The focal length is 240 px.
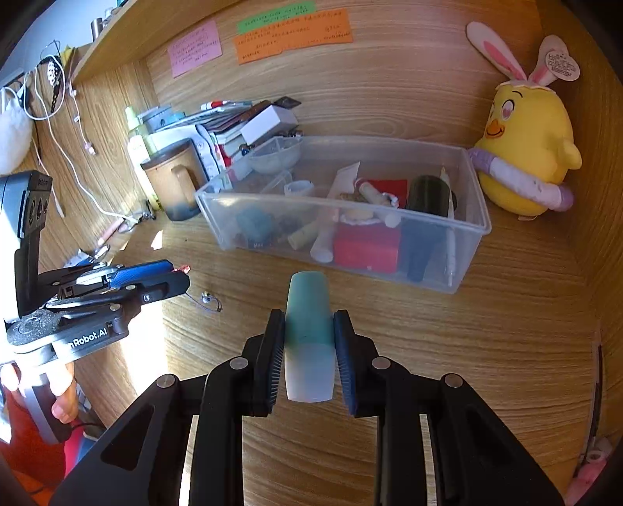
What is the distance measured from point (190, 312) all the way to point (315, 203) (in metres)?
0.16

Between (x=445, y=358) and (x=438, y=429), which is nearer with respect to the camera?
(x=438, y=429)

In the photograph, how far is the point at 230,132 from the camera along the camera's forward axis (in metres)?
0.35

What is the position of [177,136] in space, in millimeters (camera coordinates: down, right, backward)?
(-193, -218, -319)

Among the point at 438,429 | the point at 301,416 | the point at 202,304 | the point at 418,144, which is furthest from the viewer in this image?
the point at 418,144

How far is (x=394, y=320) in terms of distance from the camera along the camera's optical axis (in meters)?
0.17

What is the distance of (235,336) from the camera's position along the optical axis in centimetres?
18.6

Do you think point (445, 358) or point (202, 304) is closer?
point (445, 358)

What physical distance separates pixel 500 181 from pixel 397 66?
0.757 feet

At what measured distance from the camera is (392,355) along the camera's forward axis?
0.501 ft

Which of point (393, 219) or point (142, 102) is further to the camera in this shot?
point (142, 102)

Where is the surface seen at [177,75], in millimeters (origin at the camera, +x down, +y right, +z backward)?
(-397, -295, -365)

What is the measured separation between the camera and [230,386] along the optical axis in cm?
6.5

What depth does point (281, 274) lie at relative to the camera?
0.23 m

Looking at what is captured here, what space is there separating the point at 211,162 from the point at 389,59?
1.084ft

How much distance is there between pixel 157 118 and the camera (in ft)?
1.25

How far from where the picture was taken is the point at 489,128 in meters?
0.21

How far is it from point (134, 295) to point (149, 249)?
0.24 meters

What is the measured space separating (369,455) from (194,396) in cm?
11.2

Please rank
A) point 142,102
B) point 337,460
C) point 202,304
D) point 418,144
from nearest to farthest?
point 337,460 < point 202,304 < point 418,144 < point 142,102

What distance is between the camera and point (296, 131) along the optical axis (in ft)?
1.26

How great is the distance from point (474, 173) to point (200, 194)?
265 millimetres

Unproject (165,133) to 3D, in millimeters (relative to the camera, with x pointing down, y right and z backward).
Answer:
(-204, -243, -315)
